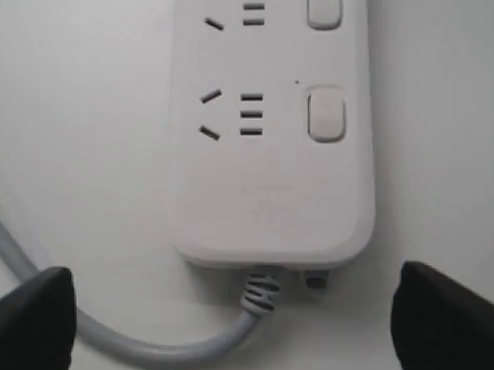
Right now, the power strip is 7.5cm from the gripper tips.
